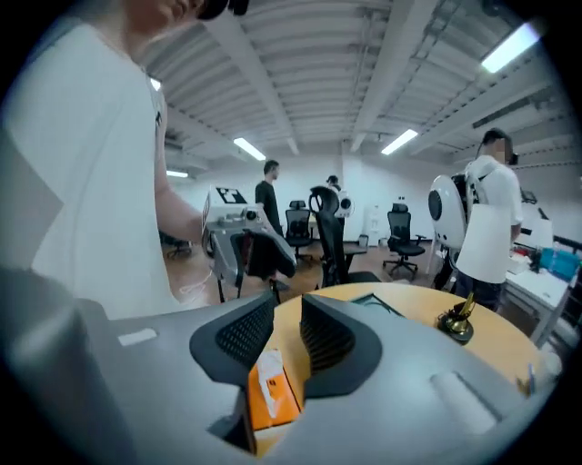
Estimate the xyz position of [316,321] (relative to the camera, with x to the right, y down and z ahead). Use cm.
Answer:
(1.6, 5.8, 7.6)

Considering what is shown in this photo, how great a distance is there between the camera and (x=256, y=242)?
21.1 cm

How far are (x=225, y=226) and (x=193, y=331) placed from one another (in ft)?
0.55

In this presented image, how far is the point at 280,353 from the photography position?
28.7 cm

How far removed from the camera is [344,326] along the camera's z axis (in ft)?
0.18

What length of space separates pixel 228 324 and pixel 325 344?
57mm

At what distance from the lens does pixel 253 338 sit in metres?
0.07

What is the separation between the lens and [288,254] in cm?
19.4

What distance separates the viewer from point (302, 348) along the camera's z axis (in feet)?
1.00

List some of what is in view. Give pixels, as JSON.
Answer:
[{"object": "box", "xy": [274, 400]}]

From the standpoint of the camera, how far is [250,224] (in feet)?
0.73

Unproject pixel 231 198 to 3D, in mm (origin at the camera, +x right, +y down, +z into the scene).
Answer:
(-103, -53, 221)

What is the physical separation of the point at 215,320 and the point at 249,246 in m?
0.16

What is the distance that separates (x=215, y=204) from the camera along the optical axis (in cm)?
19.2
